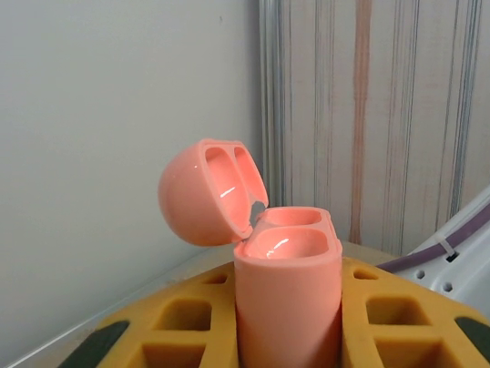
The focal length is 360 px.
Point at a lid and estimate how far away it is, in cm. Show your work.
Location: (210, 186)
Edge pixels: (188, 147), (235, 241)
Size in pixels = sqrt((235 - 188)^2 + (241 - 147)^2) = 105 px
True size ≈ 2.0 cm
Depth = focal length * true size / size in pixels = 360 * 2.0 / 105 = 6.9 cm
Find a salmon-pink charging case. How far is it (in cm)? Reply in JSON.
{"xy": [285, 317], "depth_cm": 6.0}
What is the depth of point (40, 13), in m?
0.55
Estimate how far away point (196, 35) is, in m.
0.81
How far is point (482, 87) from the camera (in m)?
0.69
